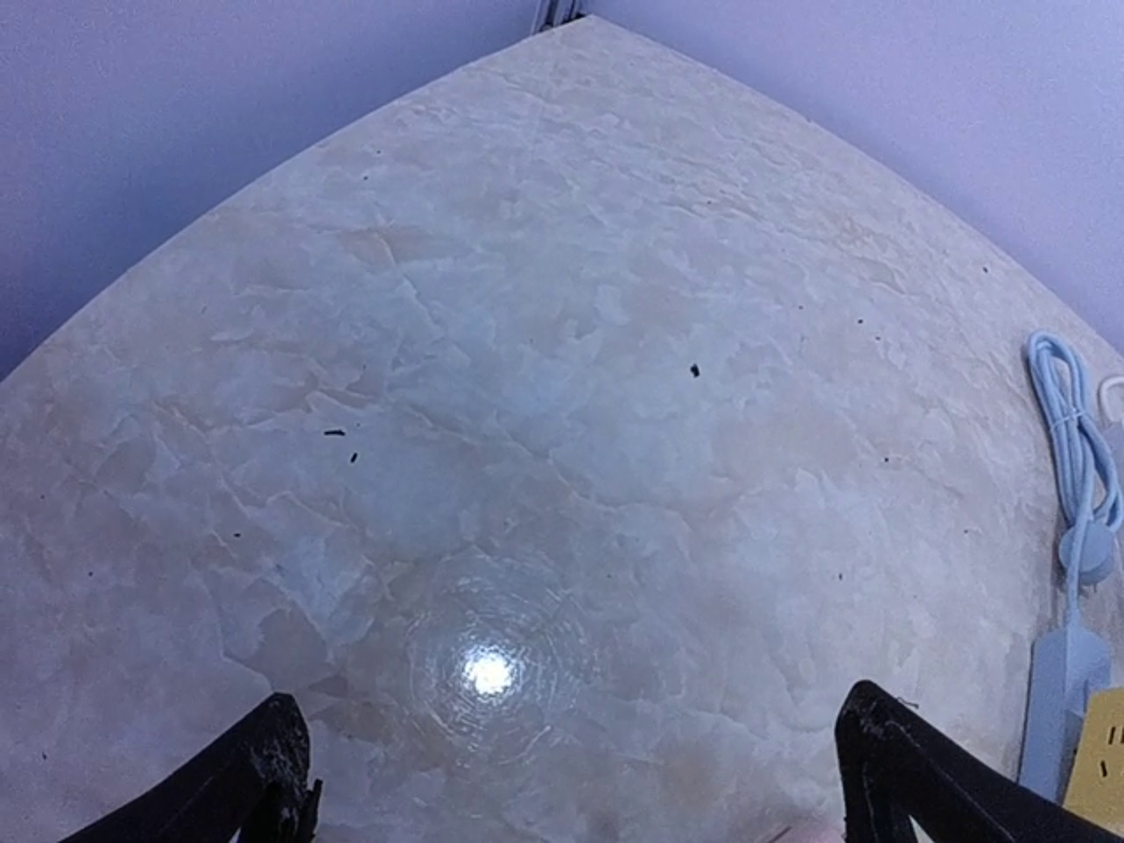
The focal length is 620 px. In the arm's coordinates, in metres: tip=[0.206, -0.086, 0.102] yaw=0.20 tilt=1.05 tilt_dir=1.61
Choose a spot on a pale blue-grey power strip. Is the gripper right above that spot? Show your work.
Pale blue-grey power strip: pixel (1072, 659)
Where the gripper would land: (487, 753)
Error right in the image ≈ 0.267 m
Error up in the image ≈ 0.008 m
Image right, in the arm's axes = (cos(yaw), sin(yaw)) = (cos(0.20), sin(0.20)) = (0.980, 0.199)
Image up, in the arm's axes = (-sin(yaw), cos(yaw)) = (-0.199, 0.980)
Move = error right × image right + error up × image up = 0.267 × (0.980, 0.199) + 0.008 × (-0.199, 0.980) = (0.260, 0.061) m
New position = tip + move = (0.206, -0.086) + (0.260, 0.061) = (0.466, -0.025) m
Distance to move = √(0.260² + 0.061²) = 0.267 m
Lined up (within 0.02 m)? 0.267 ≥ 0.02, so no
